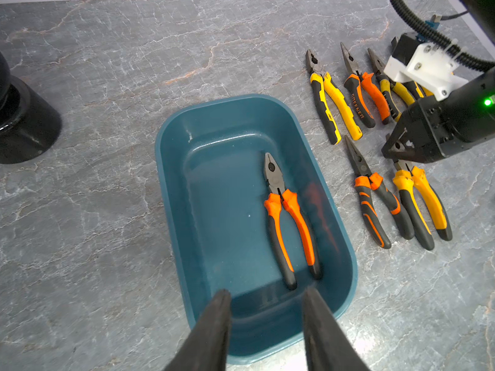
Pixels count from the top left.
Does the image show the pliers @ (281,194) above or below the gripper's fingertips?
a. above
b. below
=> a.
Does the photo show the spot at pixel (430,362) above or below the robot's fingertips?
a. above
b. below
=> b.
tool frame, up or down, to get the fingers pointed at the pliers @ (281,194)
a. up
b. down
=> b.
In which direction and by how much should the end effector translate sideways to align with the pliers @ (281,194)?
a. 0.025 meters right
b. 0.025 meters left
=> a.
